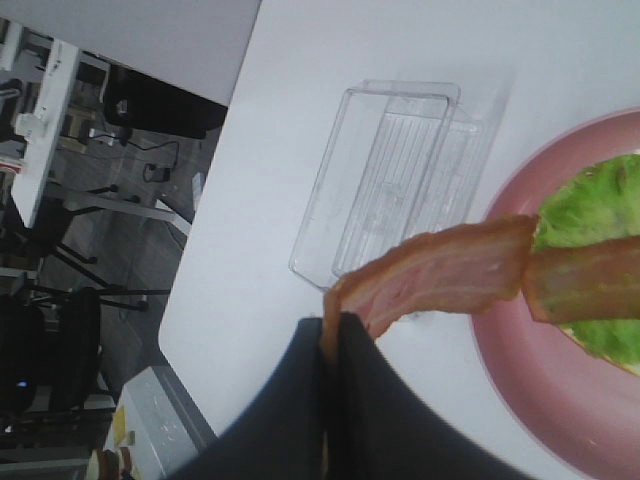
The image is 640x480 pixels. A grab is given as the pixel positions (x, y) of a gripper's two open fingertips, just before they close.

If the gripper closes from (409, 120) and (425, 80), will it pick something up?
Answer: Yes

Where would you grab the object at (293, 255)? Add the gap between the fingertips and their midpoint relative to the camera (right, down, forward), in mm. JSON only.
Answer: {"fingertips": [[335, 164], [353, 177]], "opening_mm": 34, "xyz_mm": [25, -50, 499]}

